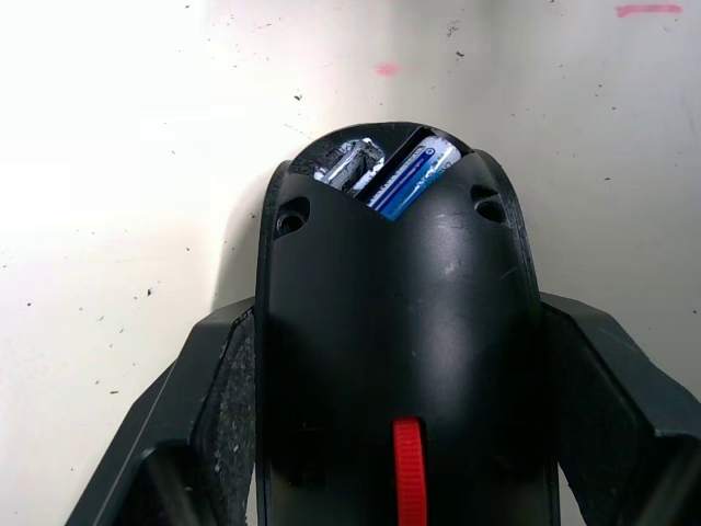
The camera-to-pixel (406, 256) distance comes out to 8.4 cm.
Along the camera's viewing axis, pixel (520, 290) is 8.4 cm out.
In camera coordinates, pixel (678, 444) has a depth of 5.4 cm.
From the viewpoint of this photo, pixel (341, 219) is 8.9 cm away.
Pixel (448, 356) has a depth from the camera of 7.7 cm.
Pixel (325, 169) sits 9.8 cm from the camera.
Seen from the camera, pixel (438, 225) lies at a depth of 8.7 cm.
